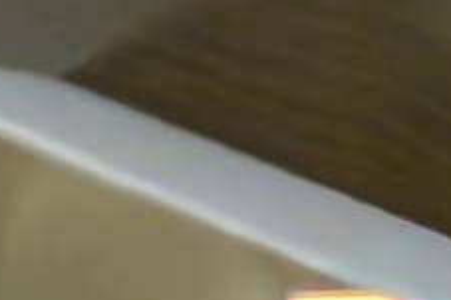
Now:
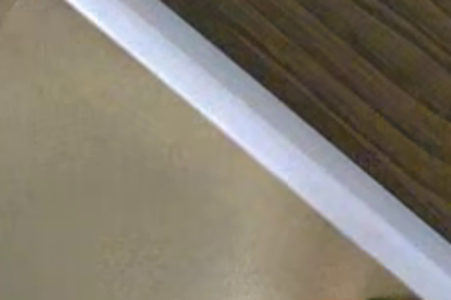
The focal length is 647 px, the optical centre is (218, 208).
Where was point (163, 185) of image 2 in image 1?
[170, 225]
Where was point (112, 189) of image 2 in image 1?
[140, 238]
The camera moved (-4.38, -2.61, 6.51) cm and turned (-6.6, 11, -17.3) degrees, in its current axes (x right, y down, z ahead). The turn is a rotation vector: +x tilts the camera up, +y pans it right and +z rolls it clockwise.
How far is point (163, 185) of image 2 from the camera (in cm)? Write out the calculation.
Same point in image 1: (170, 225)
Lens distortion: small
Corrected for the turn = (170, 225) rotated by (6.6, -11, 17.3) degrees = (51, 116)
Disparity in x = 51 − 163 = -112 px
Pixels from centre = 51 − 218 = -167 px
Depth = (focal length × move right − pixels from centre × move ahead) / disparity = (647 × (-4.38) − (-167) × 6.51) / (-112) = (-2833.86 − (-1087.17)) / (-112) = -1746.69 / (-112) = 15.6 cm
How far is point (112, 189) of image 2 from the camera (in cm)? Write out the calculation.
Same point in image 1: (140, 238)
Lens distortion: small
Corrected for the turn = (140, 238) rotated by (6.6, -11, 17.3) degrees = (16, 119)
Disparity in x = 16 − 112 = -96 px
Pixels from centre = 16 − 218 = -202 px
Depth = (focal length × move right − pixels from centre × move ahead) / disparity = (647 × (-4.38) − (-202) × 6.51) / (-96) = (-2833.86 − (-1315.02)) / (-96) = -1518.84 / (-96) = 15.8 cm
